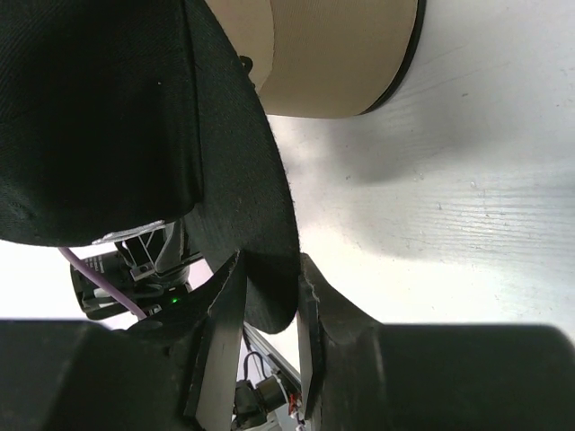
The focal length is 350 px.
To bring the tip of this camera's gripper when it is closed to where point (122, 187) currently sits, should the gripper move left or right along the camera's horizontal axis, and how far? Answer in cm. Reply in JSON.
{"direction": "left", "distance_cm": 6.8}

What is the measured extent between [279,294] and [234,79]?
8.3 centimetres

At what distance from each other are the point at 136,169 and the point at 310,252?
11.50 inches

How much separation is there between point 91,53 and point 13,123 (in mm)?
38

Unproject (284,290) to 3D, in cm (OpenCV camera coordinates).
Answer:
(-0.1, 2.7, 13.8)

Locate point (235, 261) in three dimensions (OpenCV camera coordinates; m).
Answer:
(-0.019, 0.015, 0.127)

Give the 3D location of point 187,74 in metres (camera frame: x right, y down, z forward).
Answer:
(-0.039, -0.058, 0.137)

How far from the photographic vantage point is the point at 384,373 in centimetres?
3.1

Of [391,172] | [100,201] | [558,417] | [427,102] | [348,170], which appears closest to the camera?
[558,417]

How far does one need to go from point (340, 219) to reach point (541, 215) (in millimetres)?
184

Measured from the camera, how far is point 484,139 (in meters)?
0.18

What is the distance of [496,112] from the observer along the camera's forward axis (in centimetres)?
16.9

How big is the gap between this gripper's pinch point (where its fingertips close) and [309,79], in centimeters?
10.5

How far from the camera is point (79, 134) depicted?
0.448ft

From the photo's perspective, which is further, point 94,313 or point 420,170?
point 94,313

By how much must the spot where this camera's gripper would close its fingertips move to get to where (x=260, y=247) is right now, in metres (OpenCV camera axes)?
(-0.005, -0.006, -0.005)

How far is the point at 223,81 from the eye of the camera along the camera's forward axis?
0.413ft

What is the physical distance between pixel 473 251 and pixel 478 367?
0.655ft

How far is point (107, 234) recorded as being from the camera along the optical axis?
0.548ft

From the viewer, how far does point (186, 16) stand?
0.406 ft

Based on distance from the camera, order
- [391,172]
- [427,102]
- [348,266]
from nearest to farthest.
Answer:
[427,102] → [391,172] → [348,266]

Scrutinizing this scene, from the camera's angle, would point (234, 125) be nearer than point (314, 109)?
Yes

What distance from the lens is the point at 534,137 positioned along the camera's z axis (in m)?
0.16

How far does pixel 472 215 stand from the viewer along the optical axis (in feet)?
0.66

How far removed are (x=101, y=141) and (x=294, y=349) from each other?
55.5cm

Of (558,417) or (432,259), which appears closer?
(558,417)

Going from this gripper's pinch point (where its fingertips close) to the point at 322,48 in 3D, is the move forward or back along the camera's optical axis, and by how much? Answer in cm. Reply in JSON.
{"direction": "forward", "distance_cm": 3.1}
